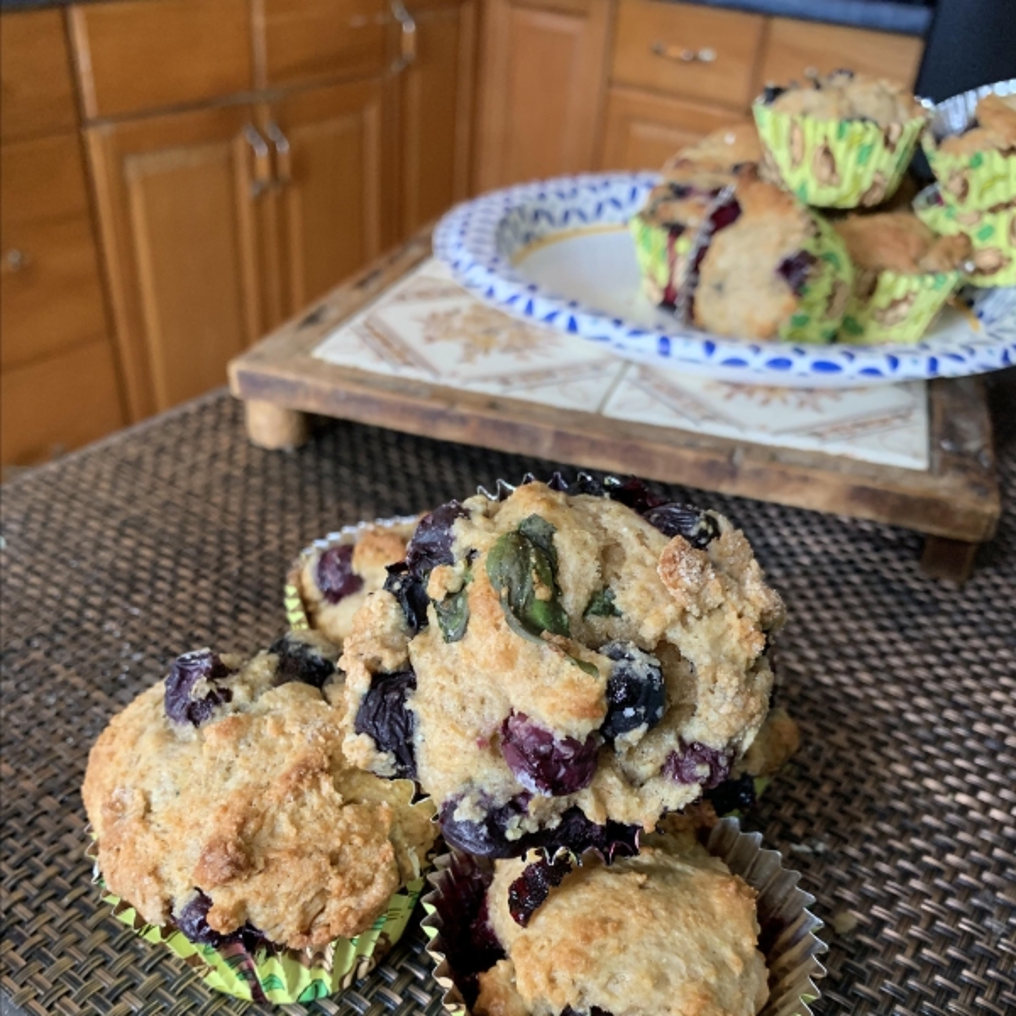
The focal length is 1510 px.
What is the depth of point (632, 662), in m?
0.258
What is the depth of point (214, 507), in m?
0.412
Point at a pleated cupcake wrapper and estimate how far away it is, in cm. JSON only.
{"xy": [278, 960], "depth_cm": 28.1}
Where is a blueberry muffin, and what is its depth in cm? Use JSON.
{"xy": [561, 662], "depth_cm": 25.5}
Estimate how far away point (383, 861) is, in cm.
28.2
